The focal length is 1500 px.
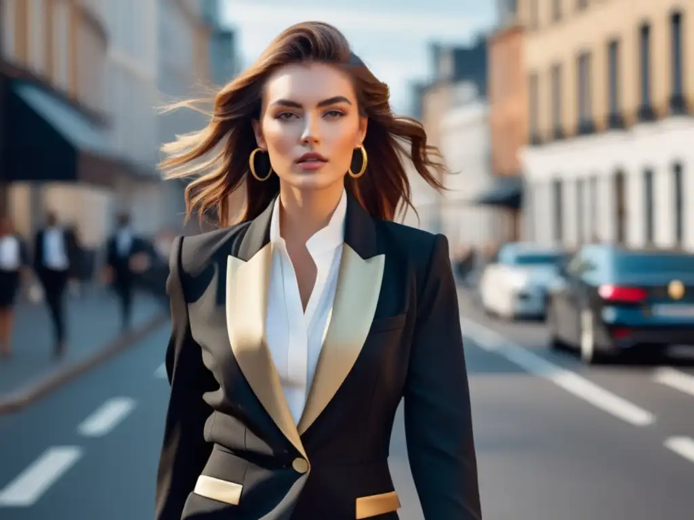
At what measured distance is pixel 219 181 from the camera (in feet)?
10.8

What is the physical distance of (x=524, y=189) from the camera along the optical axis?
191 ft

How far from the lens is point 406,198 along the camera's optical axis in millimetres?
3336

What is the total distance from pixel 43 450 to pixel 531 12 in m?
48.8

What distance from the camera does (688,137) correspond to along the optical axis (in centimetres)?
3847

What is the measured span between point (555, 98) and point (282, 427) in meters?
51.8

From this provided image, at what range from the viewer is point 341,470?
2852 mm

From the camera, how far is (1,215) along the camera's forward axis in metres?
30.2

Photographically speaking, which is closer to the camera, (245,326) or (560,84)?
(245,326)

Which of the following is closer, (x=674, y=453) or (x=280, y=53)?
(x=280, y=53)

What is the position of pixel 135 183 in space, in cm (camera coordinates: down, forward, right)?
(-294, 5791, -818)

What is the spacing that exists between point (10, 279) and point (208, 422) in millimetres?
14714

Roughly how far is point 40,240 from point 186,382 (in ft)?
49.3

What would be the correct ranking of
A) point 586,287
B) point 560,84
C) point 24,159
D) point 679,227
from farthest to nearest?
point 560,84 > point 679,227 > point 24,159 > point 586,287

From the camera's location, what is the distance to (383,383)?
9.43 ft

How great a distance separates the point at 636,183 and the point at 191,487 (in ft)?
137

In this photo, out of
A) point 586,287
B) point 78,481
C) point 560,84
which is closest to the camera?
point 78,481

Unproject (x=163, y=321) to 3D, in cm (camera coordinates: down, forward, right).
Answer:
(114, 2762, -338)

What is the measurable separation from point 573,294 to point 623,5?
96.5ft

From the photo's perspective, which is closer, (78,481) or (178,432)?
(178,432)

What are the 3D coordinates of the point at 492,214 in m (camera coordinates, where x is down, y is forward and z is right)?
(-2.31, 75.62, 7.33)

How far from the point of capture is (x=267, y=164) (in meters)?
3.24

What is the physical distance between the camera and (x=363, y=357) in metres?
2.85
